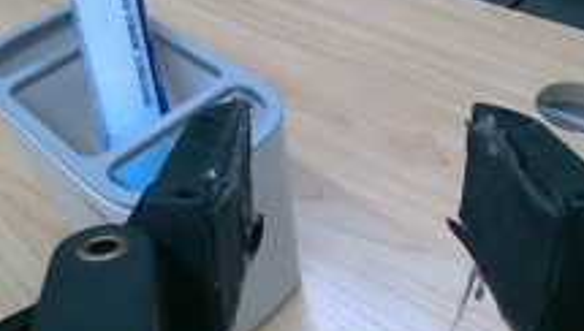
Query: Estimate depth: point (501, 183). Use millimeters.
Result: About 90 mm.
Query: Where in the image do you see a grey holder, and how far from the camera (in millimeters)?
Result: (145, 161), 221 mm
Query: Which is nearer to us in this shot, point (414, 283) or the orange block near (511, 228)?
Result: I don't see an orange block.
